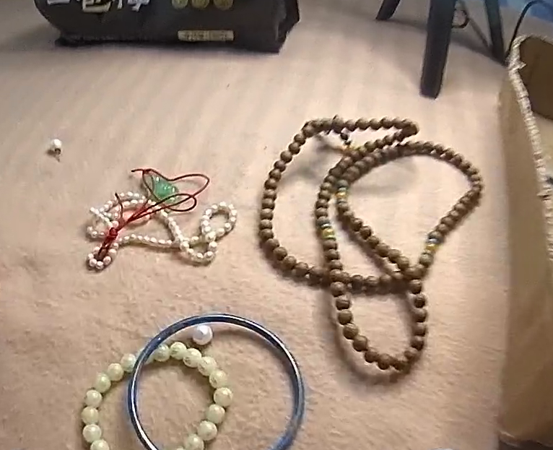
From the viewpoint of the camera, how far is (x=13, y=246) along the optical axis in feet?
0.73

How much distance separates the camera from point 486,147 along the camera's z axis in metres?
0.27

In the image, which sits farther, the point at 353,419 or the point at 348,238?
the point at 348,238

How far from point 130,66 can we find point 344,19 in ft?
0.65

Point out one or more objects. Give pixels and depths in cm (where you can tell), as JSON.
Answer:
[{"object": "lone pearl stud", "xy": [55, 146], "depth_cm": 27.1}, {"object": "blue bangle", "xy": [216, 399]}, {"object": "pale green bead bracelet", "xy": [91, 417]}, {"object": "long wooden bead necklace", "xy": [357, 230]}]

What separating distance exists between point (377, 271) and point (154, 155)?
14.7 centimetres

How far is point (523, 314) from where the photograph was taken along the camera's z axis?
16.0 centimetres

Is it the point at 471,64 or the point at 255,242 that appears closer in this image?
the point at 255,242

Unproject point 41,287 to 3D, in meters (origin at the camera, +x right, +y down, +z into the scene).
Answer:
(-0.119, 0.028, 0.203)

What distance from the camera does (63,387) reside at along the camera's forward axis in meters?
0.17

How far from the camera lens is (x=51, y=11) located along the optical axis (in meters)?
0.35

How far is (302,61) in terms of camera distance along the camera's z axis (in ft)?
1.08

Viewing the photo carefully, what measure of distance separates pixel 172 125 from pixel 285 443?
20.7 cm

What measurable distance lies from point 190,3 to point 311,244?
23.0 cm

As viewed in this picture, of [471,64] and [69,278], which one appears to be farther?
[471,64]

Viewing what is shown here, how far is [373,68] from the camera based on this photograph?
326 millimetres

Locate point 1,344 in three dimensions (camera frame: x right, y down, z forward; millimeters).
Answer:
(-135, 53, 183)

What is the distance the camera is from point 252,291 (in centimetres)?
19.8
